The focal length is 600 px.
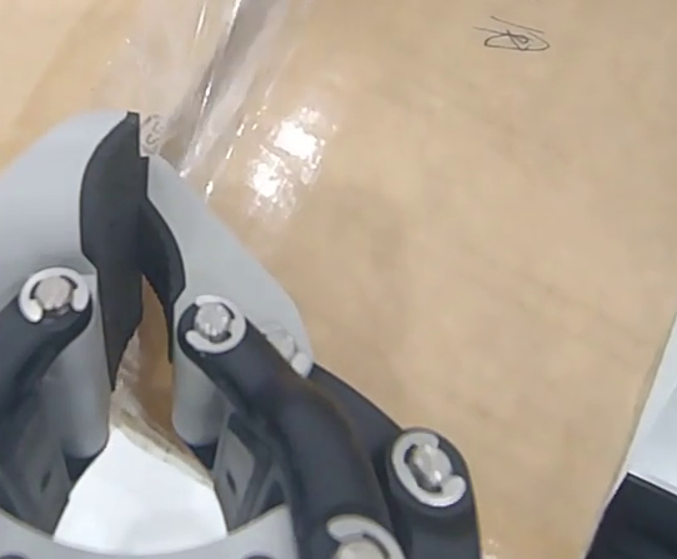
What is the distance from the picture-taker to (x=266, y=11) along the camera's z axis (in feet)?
0.479

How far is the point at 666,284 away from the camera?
16.9cm

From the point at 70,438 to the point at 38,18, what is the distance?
105mm

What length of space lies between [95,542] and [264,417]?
0.243 m

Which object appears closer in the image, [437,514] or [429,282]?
[437,514]

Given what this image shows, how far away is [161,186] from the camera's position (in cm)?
11.0

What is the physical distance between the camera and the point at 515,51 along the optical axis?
0.165 meters

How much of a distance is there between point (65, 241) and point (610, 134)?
13.8 cm

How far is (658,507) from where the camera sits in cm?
69.0

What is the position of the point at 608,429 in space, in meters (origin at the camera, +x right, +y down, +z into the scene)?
(0.058, 0.032, 0.161)

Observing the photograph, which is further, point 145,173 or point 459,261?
point 459,261

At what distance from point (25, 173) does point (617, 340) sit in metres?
0.137

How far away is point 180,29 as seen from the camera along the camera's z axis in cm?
13.3

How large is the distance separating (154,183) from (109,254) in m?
0.020

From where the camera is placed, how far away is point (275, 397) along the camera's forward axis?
8.1 centimetres

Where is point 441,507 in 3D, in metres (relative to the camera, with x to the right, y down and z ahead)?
(0.011, 0.026, 0.080)

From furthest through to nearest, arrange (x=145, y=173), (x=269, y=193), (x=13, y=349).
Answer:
(x=269, y=193)
(x=145, y=173)
(x=13, y=349)

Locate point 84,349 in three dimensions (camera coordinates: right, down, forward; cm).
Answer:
(-3.5, 1.1, 8.1)

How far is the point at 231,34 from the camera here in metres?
0.139

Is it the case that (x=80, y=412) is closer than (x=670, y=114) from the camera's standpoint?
Yes

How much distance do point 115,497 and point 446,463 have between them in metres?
0.238

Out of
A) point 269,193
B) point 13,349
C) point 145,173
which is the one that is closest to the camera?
point 13,349

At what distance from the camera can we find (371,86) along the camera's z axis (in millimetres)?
153
